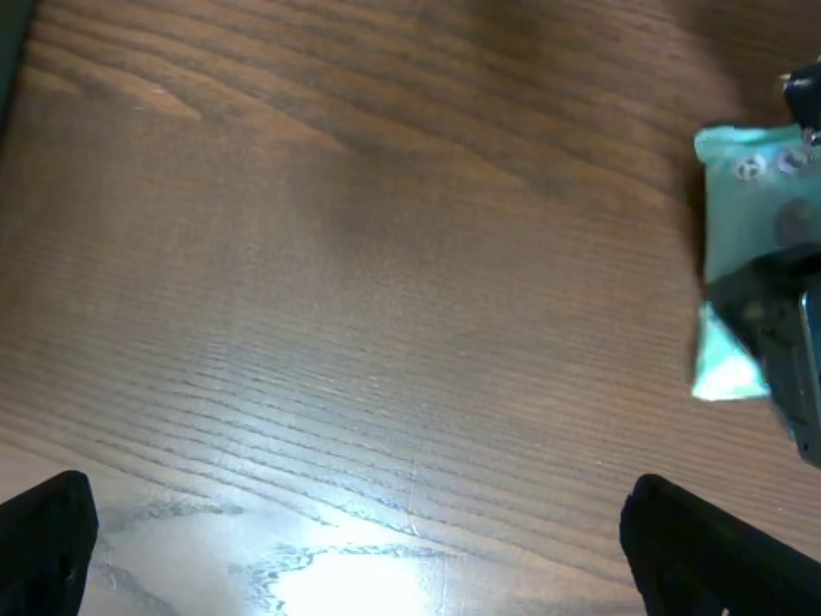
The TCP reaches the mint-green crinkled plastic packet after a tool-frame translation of 191 mm right, 10 mm up and 167 mm forward.
